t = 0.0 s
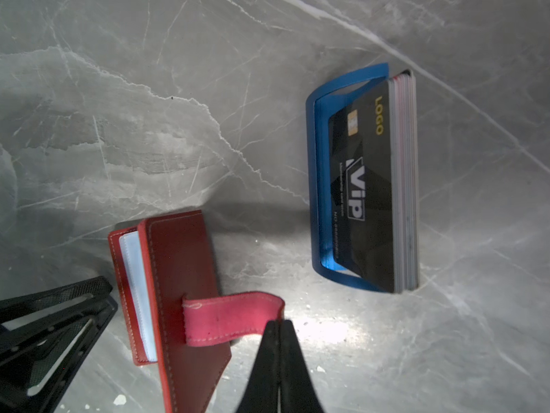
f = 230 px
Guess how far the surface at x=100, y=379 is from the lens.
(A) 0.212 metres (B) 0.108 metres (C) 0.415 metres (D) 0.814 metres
A
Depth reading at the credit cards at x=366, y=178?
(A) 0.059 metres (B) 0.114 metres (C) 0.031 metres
B
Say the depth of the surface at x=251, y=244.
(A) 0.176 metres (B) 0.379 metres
A
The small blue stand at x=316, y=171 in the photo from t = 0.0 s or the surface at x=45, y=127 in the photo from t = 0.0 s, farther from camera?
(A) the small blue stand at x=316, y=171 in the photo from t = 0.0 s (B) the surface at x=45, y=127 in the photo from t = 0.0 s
B
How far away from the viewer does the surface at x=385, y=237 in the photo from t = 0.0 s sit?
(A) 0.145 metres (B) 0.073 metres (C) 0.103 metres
C
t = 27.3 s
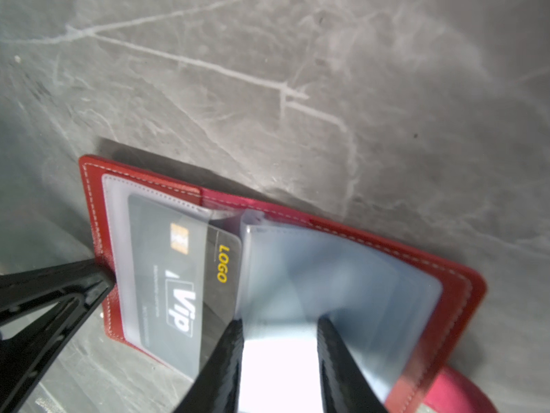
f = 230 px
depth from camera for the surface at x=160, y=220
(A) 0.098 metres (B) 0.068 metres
A
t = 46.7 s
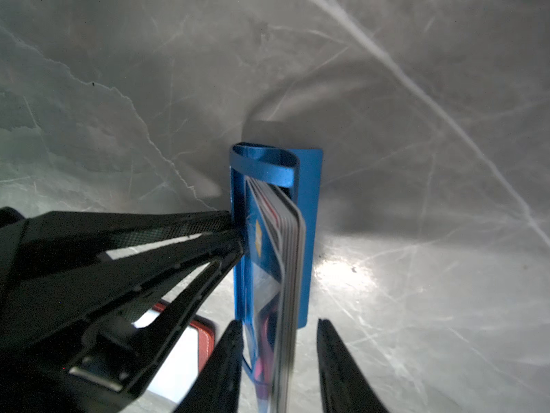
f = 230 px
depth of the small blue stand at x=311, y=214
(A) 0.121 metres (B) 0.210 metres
A
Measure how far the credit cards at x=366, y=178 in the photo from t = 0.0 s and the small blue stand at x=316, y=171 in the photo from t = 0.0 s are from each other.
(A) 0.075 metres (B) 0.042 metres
B
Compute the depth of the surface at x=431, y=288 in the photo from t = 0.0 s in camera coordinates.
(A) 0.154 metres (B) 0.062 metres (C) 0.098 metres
A
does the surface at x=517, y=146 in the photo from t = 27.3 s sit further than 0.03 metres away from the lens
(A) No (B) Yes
B
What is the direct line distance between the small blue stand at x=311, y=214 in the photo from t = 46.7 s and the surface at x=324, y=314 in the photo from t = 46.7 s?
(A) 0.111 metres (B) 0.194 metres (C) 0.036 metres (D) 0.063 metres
D
